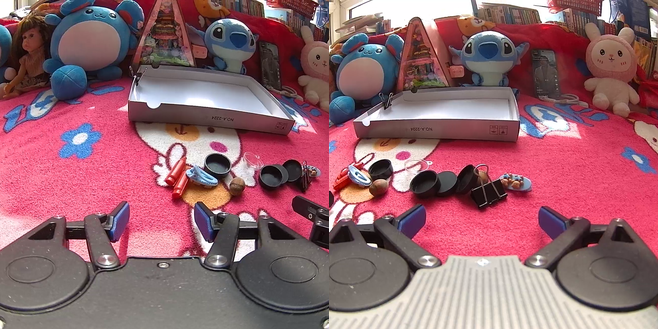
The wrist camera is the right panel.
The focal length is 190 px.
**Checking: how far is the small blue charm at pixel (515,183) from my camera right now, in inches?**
8

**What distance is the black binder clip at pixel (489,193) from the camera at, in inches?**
7

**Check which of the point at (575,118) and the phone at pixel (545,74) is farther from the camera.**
phone at pixel (545,74)

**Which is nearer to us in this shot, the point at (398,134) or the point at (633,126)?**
point at (398,134)

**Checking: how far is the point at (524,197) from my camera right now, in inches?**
8

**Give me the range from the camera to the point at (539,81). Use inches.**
20

